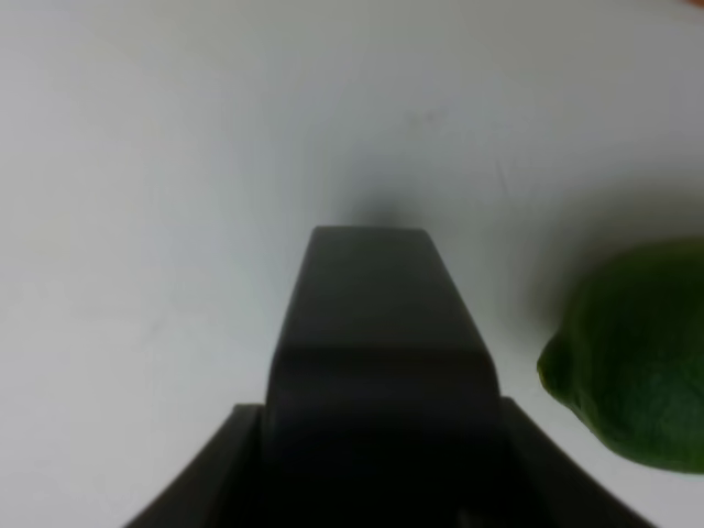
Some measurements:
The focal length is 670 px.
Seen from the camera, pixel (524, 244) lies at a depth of 212 mm.
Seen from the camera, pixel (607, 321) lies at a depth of 183 mm.
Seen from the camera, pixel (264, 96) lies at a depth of 196 mm.
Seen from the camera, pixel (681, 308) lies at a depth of 172 mm.
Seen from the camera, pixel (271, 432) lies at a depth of 92 mm.
